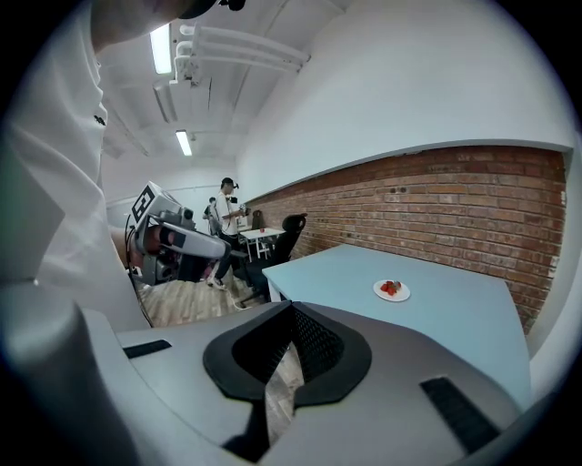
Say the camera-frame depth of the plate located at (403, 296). About 42.3 centimeters.
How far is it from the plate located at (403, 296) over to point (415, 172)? About 72.9 centimeters.
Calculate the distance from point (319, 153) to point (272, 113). About 135.7 centimeters.
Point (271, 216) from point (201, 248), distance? About 242.3 centimeters.
